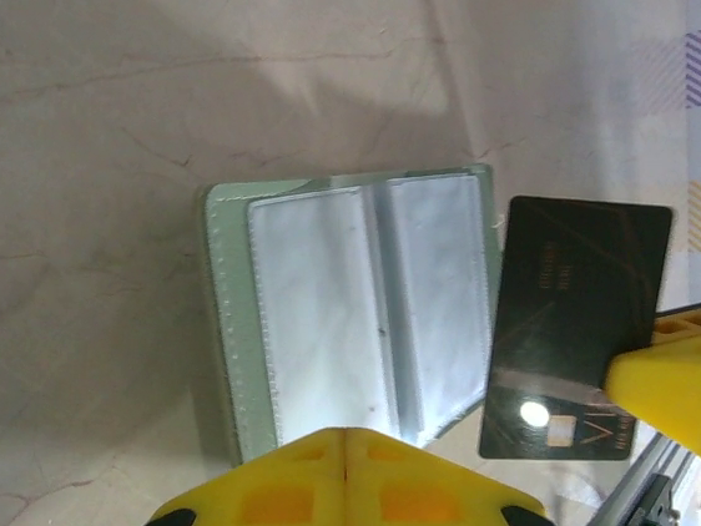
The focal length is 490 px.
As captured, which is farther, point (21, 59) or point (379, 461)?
point (21, 59)

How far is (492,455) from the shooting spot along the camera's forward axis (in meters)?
0.16

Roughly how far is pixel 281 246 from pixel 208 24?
0.06m

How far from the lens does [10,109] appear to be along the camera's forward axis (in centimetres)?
9.5

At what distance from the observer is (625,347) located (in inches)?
6.23

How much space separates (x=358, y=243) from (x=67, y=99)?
0.09 meters

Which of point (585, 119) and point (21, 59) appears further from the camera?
point (585, 119)

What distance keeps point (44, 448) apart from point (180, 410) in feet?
0.10

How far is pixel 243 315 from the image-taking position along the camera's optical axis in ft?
0.42

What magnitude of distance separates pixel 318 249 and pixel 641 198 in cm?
38.1

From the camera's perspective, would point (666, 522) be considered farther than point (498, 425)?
Yes

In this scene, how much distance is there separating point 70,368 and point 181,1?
9.2 centimetres

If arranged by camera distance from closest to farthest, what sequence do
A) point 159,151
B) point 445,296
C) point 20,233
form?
1. point 20,233
2. point 159,151
3. point 445,296

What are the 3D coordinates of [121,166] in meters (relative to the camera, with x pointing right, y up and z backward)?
(-0.052, 0.022, -0.111)

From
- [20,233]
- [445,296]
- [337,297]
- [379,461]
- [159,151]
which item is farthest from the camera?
[445,296]

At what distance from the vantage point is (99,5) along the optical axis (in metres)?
0.11

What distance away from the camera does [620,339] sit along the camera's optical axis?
15.8 cm

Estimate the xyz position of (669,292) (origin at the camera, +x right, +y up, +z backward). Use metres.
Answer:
(0.322, -0.030, -0.497)

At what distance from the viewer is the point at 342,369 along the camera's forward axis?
149 millimetres

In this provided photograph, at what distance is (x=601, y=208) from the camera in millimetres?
153

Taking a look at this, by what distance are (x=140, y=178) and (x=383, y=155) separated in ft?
0.29

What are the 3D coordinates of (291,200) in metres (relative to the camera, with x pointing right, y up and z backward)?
(-0.017, 0.018, -0.137)

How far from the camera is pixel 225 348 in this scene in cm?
12.5
